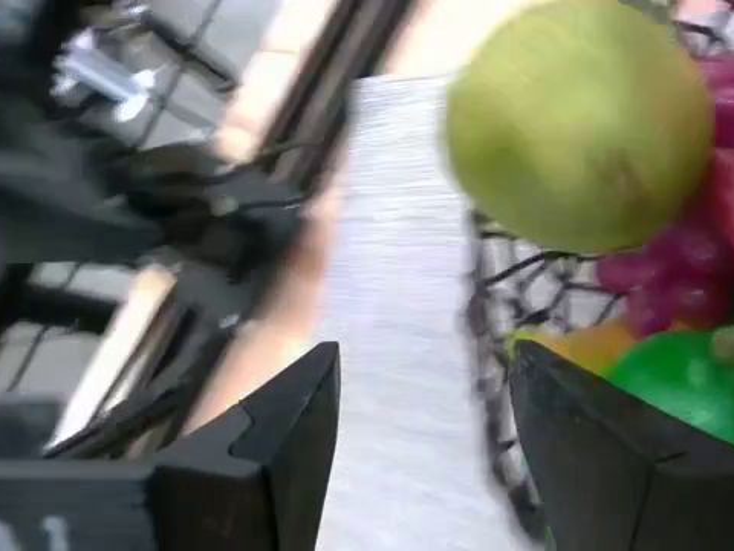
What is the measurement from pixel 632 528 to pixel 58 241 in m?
0.19

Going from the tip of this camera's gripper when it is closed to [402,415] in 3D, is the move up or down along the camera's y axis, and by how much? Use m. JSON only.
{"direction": "down", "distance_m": 0.067}

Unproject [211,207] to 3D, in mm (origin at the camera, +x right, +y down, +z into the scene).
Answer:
(-115, -50, 370)

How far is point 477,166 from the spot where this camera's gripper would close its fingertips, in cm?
6.3

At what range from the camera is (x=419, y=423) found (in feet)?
0.98

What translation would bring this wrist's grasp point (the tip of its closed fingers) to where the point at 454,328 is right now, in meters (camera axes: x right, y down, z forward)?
(0.042, 0.013, 0.196)

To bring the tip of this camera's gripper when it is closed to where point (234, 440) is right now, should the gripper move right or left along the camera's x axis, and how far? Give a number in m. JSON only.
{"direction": "left", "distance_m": 0.029}

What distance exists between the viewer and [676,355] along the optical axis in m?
0.13

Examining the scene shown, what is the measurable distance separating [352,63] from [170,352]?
0.29 meters

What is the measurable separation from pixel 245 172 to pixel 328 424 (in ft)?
1.08

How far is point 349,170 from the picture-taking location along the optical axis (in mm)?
399

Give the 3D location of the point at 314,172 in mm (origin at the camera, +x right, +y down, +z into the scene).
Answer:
(-44, -86, 417)

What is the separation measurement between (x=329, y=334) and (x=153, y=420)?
0.18m

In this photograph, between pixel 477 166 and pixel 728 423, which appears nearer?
pixel 728 423

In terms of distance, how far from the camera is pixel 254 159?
450 millimetres

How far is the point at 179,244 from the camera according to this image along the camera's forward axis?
14.24 inches

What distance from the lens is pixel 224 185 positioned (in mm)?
375

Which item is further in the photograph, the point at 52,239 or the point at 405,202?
the point at 405,202

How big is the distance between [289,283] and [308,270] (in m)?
0.02

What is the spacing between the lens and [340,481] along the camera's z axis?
0.32 meters

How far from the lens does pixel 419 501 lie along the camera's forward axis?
0.933 feet

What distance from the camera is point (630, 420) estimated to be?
0.223 feet

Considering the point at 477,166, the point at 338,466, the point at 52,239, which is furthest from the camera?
the point at 338,466

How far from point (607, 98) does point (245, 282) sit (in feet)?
1.06

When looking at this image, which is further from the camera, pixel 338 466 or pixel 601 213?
pixel 338 466

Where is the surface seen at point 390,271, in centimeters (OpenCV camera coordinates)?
(1.7, -0.3, 34.6)

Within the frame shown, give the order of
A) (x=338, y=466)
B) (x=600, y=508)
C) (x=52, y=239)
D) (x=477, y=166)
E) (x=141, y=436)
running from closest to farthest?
1. (x=600, y=508)
2. (x=477, y=166)
3. (x=52, y=239)
4. (x=338, y=466)
5. (x=141, y=436)
